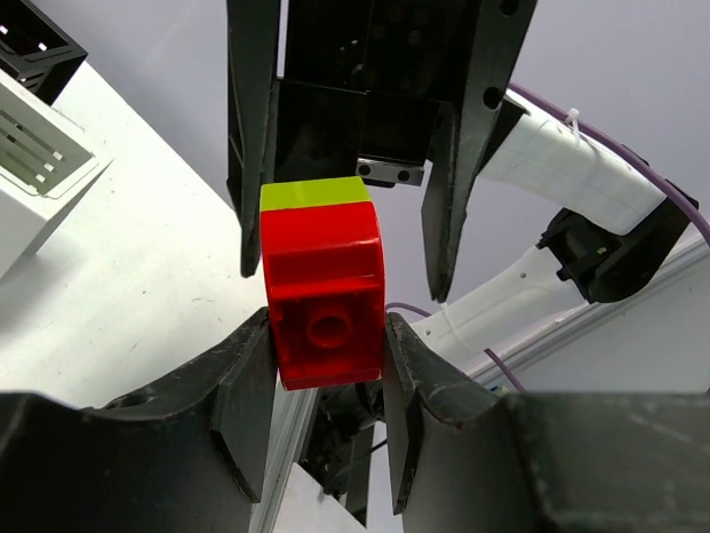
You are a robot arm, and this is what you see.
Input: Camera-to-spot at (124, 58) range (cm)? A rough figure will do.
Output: About 70 centimetres
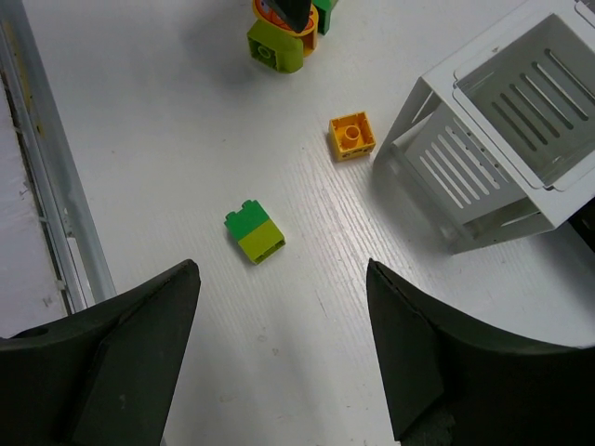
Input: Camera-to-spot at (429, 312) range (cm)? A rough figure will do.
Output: About 9 centimetres
